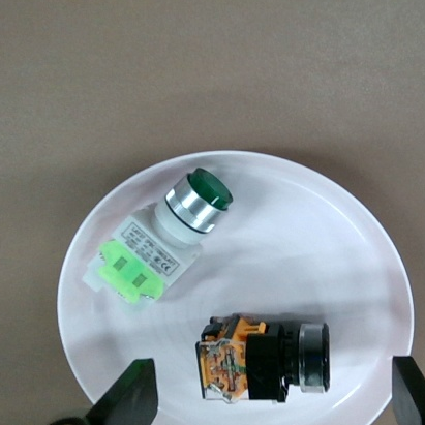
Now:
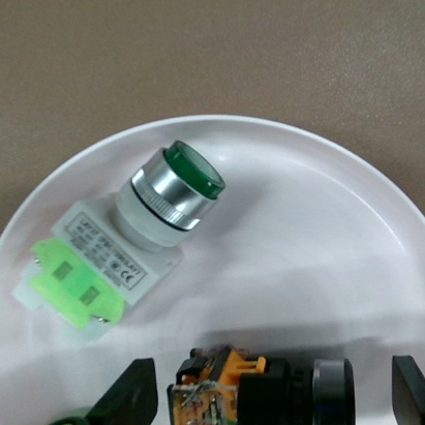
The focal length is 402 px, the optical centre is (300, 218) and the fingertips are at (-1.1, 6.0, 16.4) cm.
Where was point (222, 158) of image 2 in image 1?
[231, 177]
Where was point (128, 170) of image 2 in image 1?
[164, 187]
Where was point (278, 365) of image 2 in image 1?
[274, 327]
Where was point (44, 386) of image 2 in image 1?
[106, 344]
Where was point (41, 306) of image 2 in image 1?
[103, 288]
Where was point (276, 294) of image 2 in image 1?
[273, 275]
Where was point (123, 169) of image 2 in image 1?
[160, 186]
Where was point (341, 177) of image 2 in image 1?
[319, 191]
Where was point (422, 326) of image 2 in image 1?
[380, 297]
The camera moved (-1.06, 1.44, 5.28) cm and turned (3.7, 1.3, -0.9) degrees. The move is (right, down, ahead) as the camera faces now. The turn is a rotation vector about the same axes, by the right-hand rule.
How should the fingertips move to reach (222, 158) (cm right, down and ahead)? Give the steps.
Same point in image 1: (231, 177)
Lens distortion: small
With the camera's turn undone = (231, 177) rotated by (-3.7, -1.3, 0.9) degrees = (222, 202)
Shift in y = 202 − 158 = 44 px
Pixels from centre = 202 − 218 = -16 px
Depth = (focal length × move down − pixels from centre × move ahead) ÷ shift = (402 × 1.44 − (-16) × 5.28) ÷ 44 = (578.88 − (-84.48)) ÷ 44 = 663.36 ÷ 44 = 15.1 cm
Right of the camera = (x − centre x) × depth ÷ focal length = (222 − 300) × 15.1 ÷ 402 = -2.9 cm
Down from the camera = (y − centre y) × depth ÷ focal length = (158 − 218) × 15.1 ÷ 402 = -2.3 cm
From the fingertips = (right, down, depth) − fingertips = (-2.9, -2.3, 15.1) − (-1.1, 6.0, 16.4) = (-1.8, -8.3, -1.3) cm
If I closed now, would that point be between the fingertips? no
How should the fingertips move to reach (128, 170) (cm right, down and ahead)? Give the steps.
Same point in image 1: (164, 187)
Lens distortion: small
With the camera's turn undone = (164, 187) rotated by (-3.7, -1.3, 0.9) degrees = (154, 211)
Shift in y = 211 − 170 = 41 px
Pixels from centre = 211 − 218 = -7 px
Depth = (focal length × move down − pixels from centre × move ahead) ÷ shift = (402 × 1.44 − (-7) × 5.28) ÷ 41 = (578.88 − (-36.96)) ÷ 41 = 615.84 ÷ 41 = 15.0 cm
Right of the camera = (x − centre x) × depth ÷ focal length = (128 − 300) × 15.0 ÷ 402 = -6.4 cm
Down from the camera = (y − centre y) × depth ÷ focal length = (170 − 218) × 15.0 ÷ 402 = -1.8 cm
From the fingertips = (right, down, depth) − fingertips = (-6.4, -1.8, 15.0) − (-1.1, 6.0, 16.4) = (-5.3, -7.8, -1.4) cm
If I closed now, would that point be between the fingertips? no
